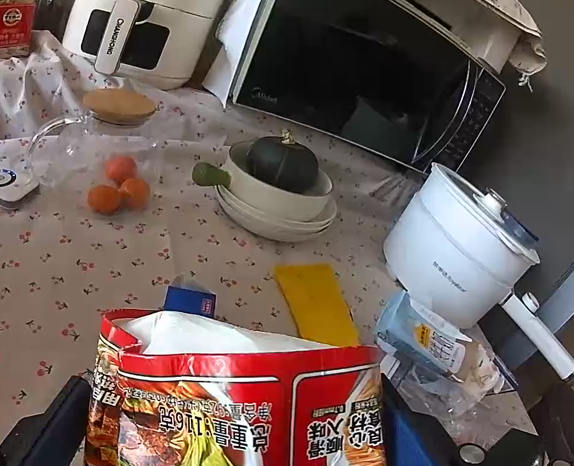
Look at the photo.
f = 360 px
Need depth of the surface at x=268, y=158 from the camera. (Unit: centimeters) Digits only.
47.2
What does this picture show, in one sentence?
It shows a robot or hand-held gripper's view of a red printed food container in front of a cluttered table with kitchen appliances, bowls and fruit.
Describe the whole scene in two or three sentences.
A table covered with a floral cloth holds a clear glass jug, a few orange-red fruits, stacked bowls with a dark green squash on top, a yellow cloth and a white electric pot. A black microwave and a white appliance stand at the back. In the foreground, a red food container with upside-down Chinese print sits between the dark jaws of a gripper.
Which has more distance from the camera: the surface at x=368, y=132 or the red instant-noodle cup at x=230, y=459?
surface at x=368, y=132
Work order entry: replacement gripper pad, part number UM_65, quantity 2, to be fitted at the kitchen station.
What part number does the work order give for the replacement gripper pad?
The part number given is UM_65.
